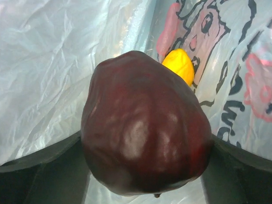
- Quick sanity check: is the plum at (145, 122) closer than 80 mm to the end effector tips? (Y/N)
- Y
